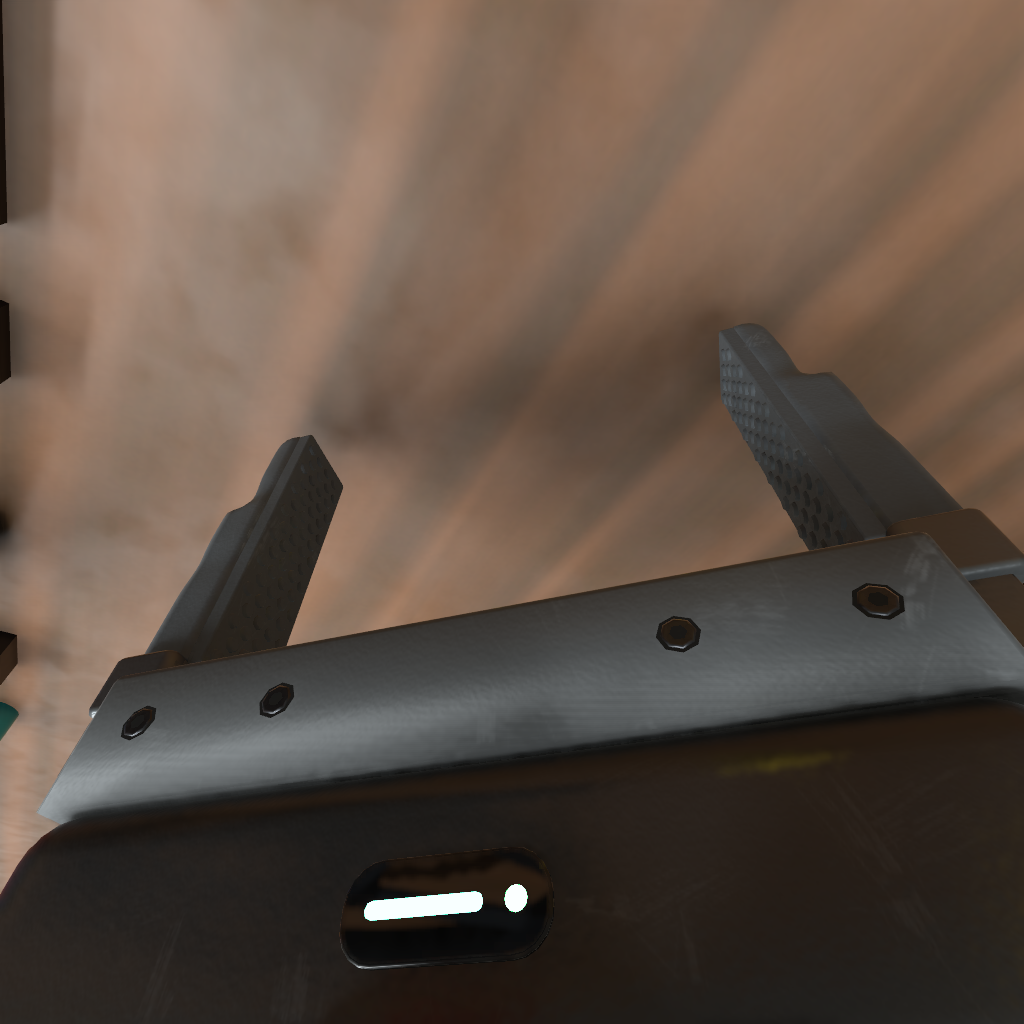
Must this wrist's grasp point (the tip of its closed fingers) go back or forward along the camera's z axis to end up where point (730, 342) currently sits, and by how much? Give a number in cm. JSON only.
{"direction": "back", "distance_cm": 2.2}

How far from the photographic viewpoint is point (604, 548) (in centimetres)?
21.3

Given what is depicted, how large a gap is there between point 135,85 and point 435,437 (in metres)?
0.107

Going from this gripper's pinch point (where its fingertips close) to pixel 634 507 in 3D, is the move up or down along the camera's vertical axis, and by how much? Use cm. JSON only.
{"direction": "down", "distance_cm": 2.5}

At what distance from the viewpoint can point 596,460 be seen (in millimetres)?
186

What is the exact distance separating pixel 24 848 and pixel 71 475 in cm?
41.2

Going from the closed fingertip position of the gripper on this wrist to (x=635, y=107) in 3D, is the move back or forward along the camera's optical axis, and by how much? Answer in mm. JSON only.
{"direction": "back", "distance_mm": 29}

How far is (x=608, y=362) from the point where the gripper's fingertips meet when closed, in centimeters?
3.5

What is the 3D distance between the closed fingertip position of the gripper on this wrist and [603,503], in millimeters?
61

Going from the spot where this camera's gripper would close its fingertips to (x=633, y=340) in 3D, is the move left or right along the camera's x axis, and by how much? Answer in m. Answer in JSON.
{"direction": "right", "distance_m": 0.035}

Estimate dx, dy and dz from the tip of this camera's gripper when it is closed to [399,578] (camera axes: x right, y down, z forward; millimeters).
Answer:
(-45, 53, 71)

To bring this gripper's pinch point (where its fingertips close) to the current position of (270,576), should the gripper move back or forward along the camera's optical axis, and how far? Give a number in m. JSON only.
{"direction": "back", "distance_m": 0.029}

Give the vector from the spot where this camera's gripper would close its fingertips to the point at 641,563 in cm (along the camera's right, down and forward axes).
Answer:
(5.1, 4.7, 6.6)

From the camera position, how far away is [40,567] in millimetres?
218

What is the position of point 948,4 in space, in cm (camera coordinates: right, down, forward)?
(8.8, -10.3, 11.2)

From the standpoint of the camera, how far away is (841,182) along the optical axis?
13.3cm

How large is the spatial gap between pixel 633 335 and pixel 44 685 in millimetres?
319

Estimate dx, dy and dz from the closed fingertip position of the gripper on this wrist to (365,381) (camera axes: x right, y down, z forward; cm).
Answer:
(-4.4, -1.3, 1.4)

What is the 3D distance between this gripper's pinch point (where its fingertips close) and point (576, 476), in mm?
46

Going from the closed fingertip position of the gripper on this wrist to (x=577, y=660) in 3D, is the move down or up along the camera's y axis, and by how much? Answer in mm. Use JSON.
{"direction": "down", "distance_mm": 43}
